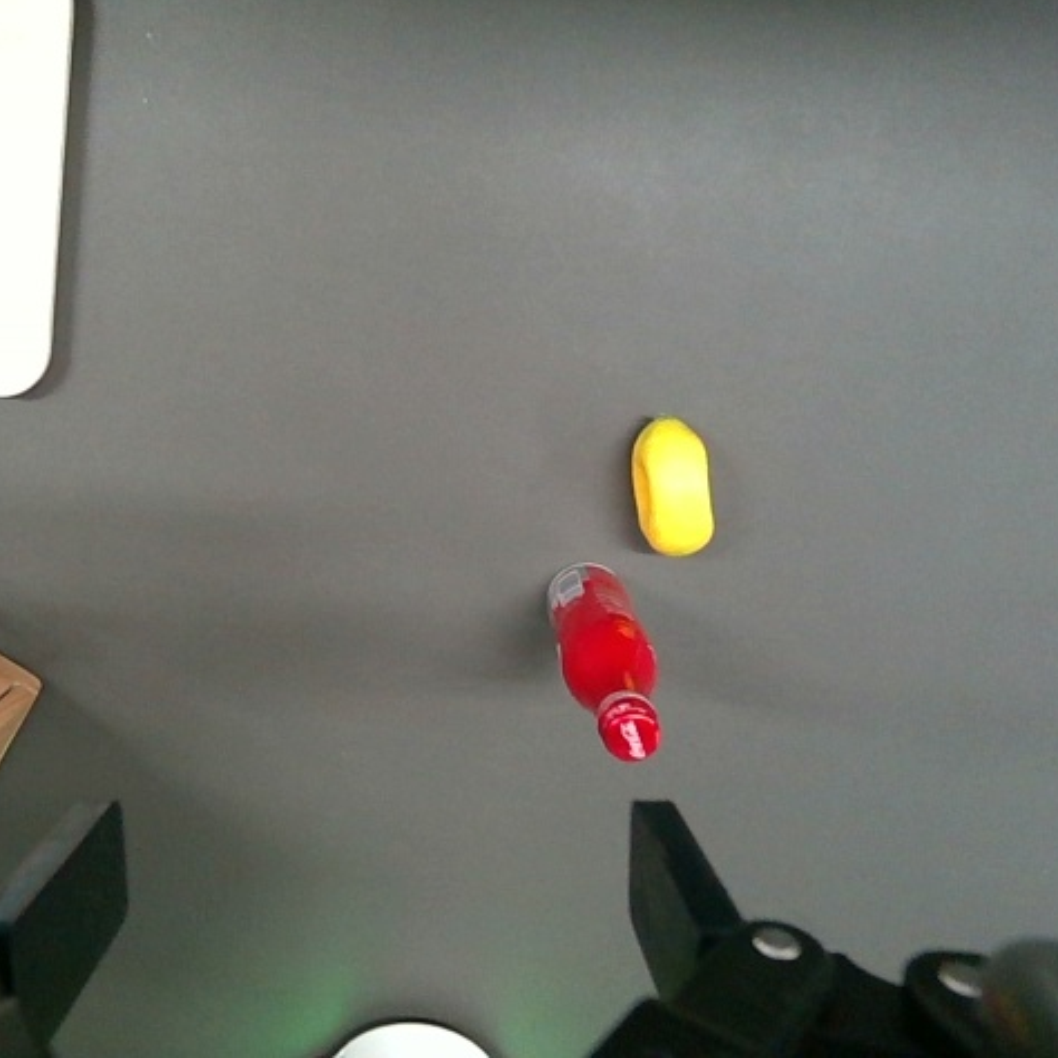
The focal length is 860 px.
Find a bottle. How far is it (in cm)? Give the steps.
Pixel: (606, 650)
Opposite edges: (565, 682), (648, 643)
Apparent size = √((648 - 565)² + (682 - 643)²) = 92 px
True size ≈ 4.9 cm
Depth = focal length · true size / apparent size = 860 · 4.9 / 92 = 45.8 cm
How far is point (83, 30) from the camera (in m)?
0.50
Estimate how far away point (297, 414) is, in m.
0.55
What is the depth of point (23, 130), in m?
0.51
